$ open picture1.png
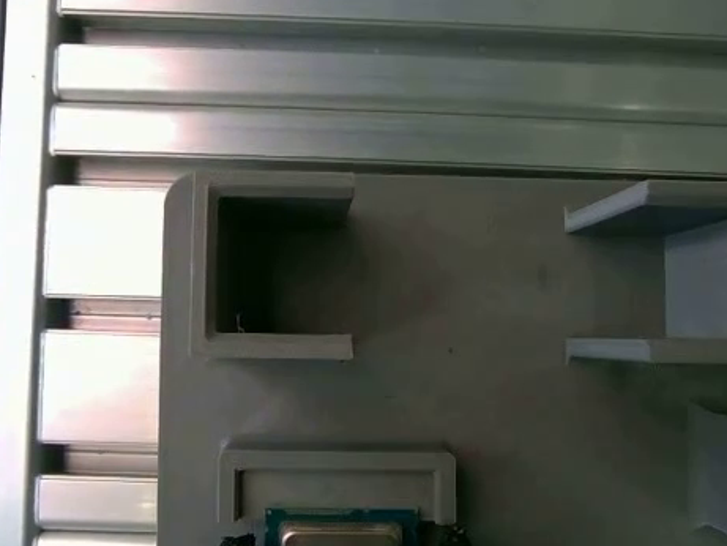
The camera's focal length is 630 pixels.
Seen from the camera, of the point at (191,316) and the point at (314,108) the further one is the point at (314,108).
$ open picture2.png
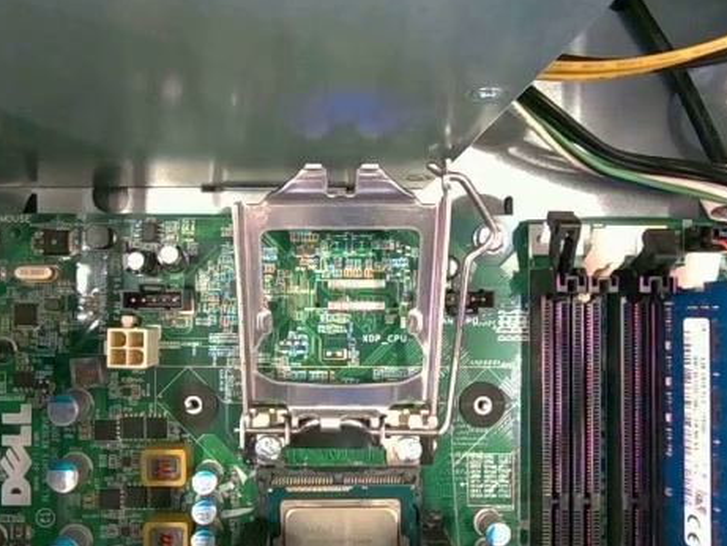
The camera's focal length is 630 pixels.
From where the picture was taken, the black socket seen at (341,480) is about 15.5 cm away.
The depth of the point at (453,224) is 16.9 cm.
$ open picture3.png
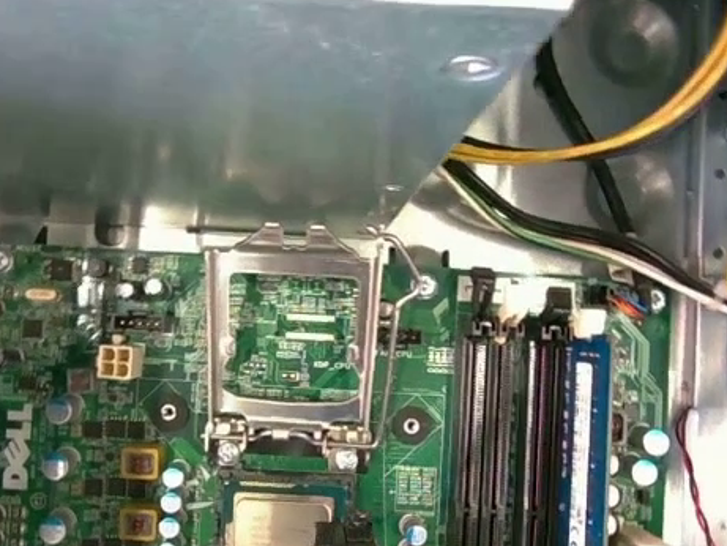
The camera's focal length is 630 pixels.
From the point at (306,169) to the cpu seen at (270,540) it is 11.9 cm.
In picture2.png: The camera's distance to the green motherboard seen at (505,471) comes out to 16.5 cm.
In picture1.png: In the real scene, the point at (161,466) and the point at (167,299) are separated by 4.4 cm, point to point.
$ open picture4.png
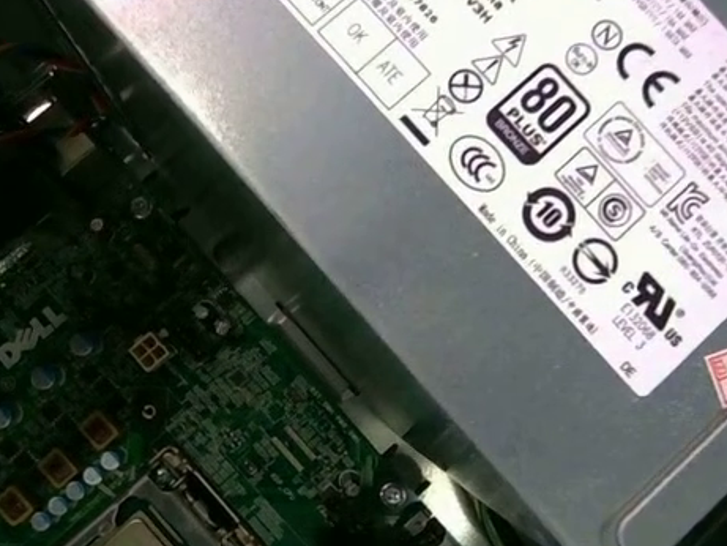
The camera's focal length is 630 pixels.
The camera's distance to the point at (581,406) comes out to 8.0 cm.
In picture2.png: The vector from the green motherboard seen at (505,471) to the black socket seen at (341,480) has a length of 4.4 cm.
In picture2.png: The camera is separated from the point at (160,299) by 15.7 cm.
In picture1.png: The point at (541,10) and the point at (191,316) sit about 13.4 cm from each other.
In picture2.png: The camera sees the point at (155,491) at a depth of 15.4 cm.
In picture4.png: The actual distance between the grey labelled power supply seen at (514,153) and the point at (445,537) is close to 17.2 cm.
